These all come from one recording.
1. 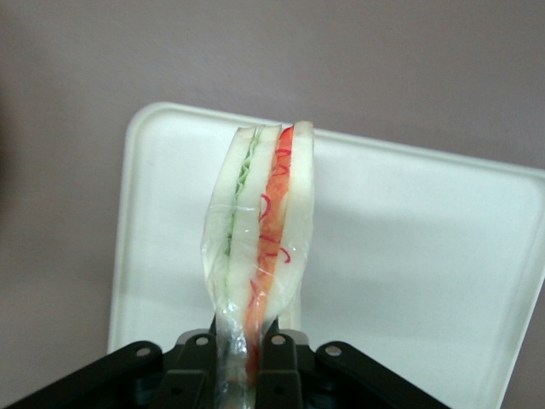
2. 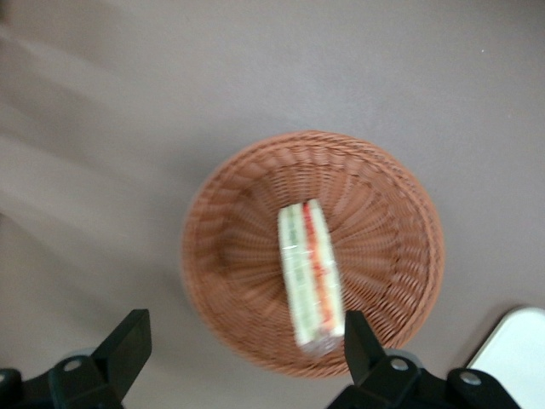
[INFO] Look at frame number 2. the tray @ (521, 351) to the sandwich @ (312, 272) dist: 32.4 centimetres
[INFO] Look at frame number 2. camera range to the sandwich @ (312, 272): 33.3 centimetres
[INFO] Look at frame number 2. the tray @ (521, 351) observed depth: 42.9 centimetres
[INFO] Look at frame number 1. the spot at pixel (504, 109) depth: 27.8 centimetres
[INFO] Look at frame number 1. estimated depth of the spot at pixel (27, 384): 32.8 centimetres
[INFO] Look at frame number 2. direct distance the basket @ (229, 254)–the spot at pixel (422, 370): 33.2 centimetres
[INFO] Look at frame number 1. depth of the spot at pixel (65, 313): 31.4 centimetres
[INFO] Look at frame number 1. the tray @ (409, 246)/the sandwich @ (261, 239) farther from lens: the tray
